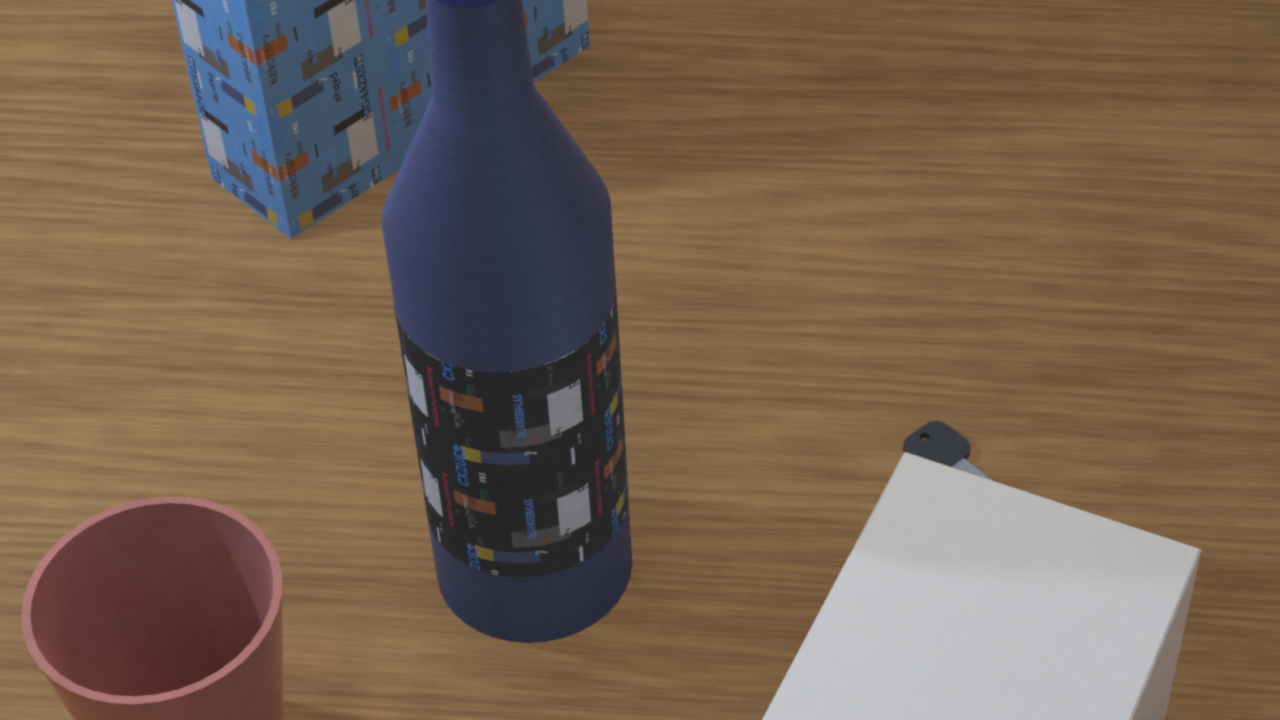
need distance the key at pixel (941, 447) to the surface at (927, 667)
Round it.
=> about 20 cm
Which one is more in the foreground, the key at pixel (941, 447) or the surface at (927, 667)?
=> the surface at (927, 667)
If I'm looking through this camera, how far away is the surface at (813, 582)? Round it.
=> about 92 cm
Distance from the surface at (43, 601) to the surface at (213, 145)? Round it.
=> about 31 cm
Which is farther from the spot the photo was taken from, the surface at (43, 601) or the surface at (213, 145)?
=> the surface at (213, 145)
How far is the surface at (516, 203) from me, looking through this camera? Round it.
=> about 76 cm
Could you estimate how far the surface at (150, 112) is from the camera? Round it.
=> about 112 cm
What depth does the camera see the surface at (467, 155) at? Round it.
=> about 75 cm
